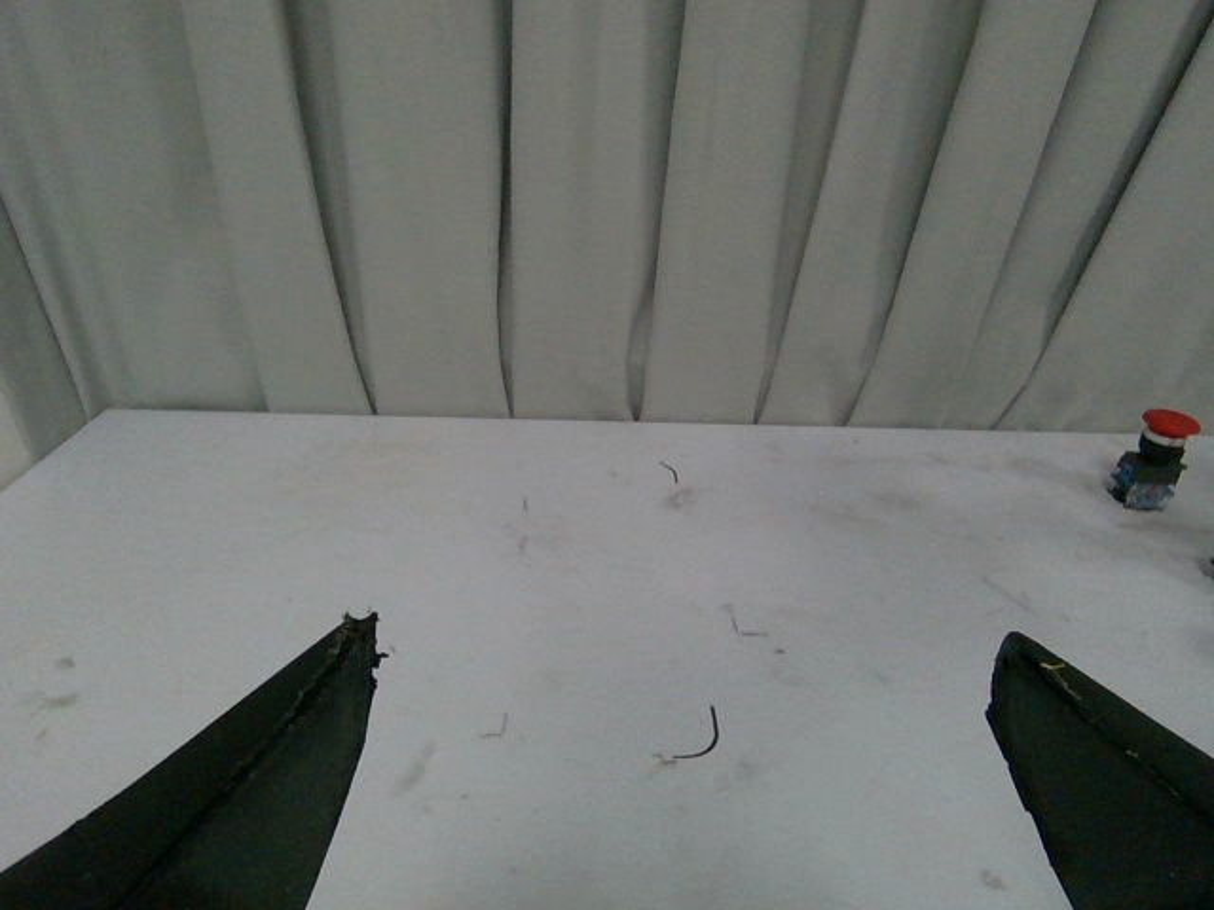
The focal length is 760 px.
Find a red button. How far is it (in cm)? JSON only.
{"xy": [1156, 461], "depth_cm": 58.6}
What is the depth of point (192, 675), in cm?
42.2
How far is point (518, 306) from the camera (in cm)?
61.8
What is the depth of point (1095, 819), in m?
0.081
